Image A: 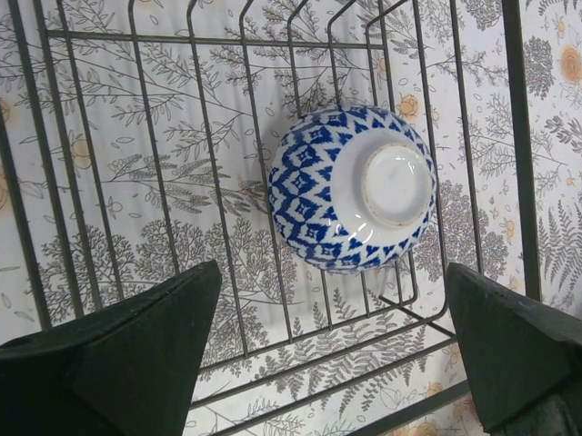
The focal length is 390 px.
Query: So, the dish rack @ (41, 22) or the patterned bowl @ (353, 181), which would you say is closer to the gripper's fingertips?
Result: the patterned bowl
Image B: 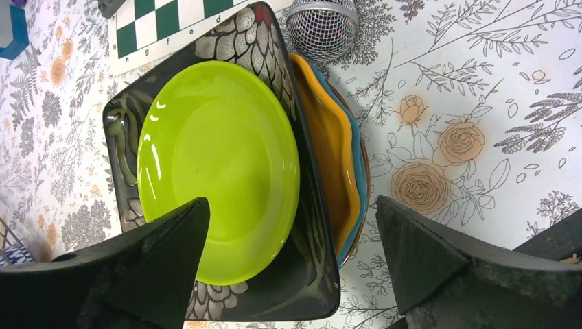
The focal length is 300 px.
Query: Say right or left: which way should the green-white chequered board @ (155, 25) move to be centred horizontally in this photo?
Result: right
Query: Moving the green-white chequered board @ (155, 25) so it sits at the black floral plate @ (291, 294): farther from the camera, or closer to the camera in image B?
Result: closer
